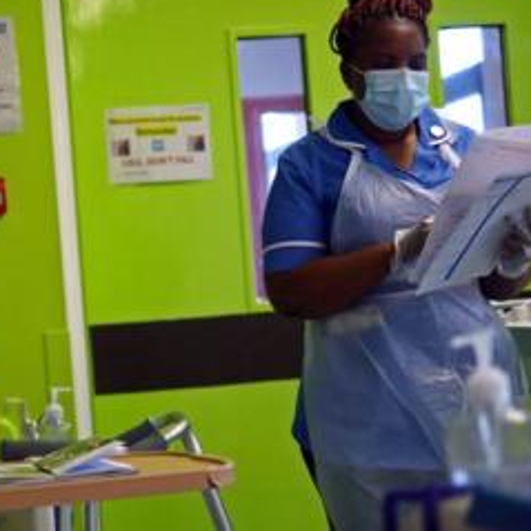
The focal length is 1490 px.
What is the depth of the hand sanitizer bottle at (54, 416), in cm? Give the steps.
Edge pixels: (53, 386), (55, 440)
True span ~ 12.4 cm
Span in the image = sqrt((55 - 53)**2 + (440 - 386)**2) = 54 px
Distance = focal length * true span / span in the image = 1490 * 12.4 / 54 = 342.1 cm
